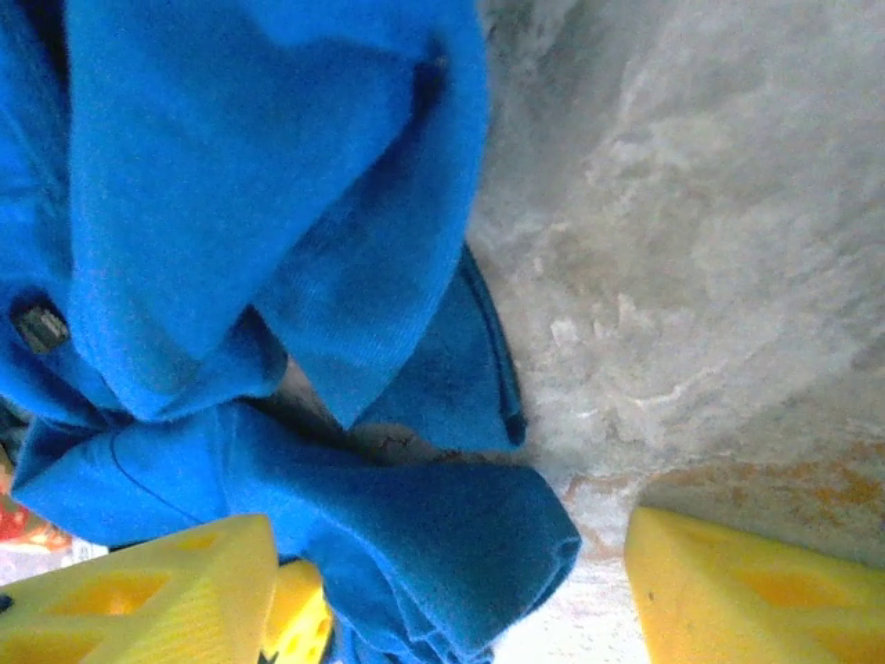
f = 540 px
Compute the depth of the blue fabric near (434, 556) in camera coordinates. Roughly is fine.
approx. 9 cm
